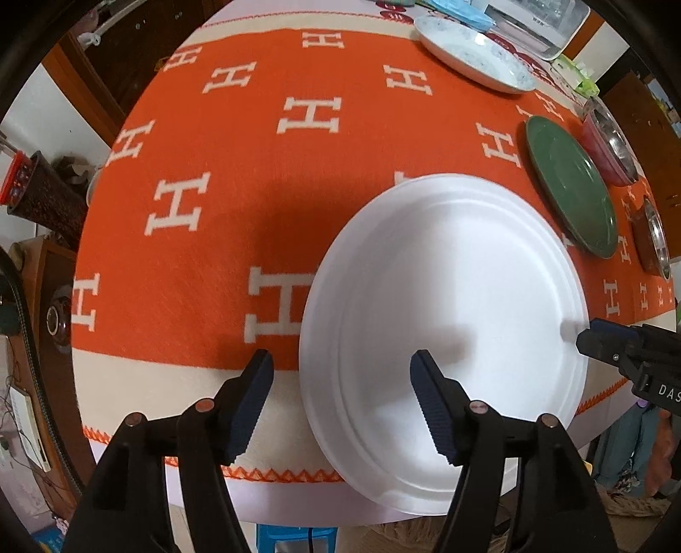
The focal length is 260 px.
Prompt: Give me the range from the camera to the spot at (490, 175). Use a full sentence.
Response: The z-distance from the camera to the spot at (490, 175) is 176 millimeters.

Prompt: Could you tell me how far apart the orange cloth at (238, 221) and the large white plate at (450, 323) really are? Use a full sentence.
Response: A straight line from the orange cloth at (238, 221) to the large white plate at (450, 323) would be 143 millimeters long.

Prompt: the large white plate at (450, 323) further than 300 millimeters from cam
Response: no

Prompt: From the spot at (490, 175), how far is the spot at (490, 374)? Use a full sentence.
Response: The estimated distance from the spot at (490, 374) to the spot at (490, 175) is 156 millimeters.

Prompt: Need depth of the orange cloth at (238, 221) from the camera. Use a full sentence.
Response: In this image, the depth of the orange cloth at (238, 221) is roughly 150 millimeters.

Prompt: How far back is the spot at (505, 310) relative to the spot at (453, 414), as seen by the camera? Use a full sentence.
Response: Taking the spot at (453, 414) as the reference, the spot at (505, 310) is farther away by 81 millimeters.

Prompt: distance from camera to the spot at (535, 412)? Use a full sentence.
Response: The camera is separated from the spot at (535, 412) by 142 millimeters.

